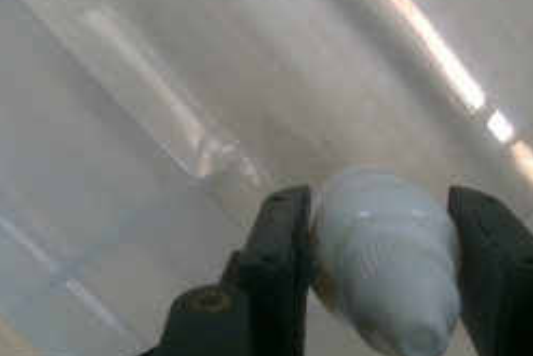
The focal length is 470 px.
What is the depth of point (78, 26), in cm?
17.2
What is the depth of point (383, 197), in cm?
8.9
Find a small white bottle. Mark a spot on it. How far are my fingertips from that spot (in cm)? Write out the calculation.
Where the fingertips would meet: at (370, 219), depth ≈ 11.2 cm
Small white bottle: at (385, 266), depth ≈ 7.6 cm
Forward = object depth - fingertip depth = 7.6 - 11.2 = -3.6 cm
Right of the fingertips ≈ 0.0 cm
Down from the fingertips ≈ 0.6 cm
Straight-line distance = √(forward² + right² + down²) = √((-3.6)² + 0.0² + 0.6²) = 3.6 cm
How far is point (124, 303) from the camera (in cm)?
19.6
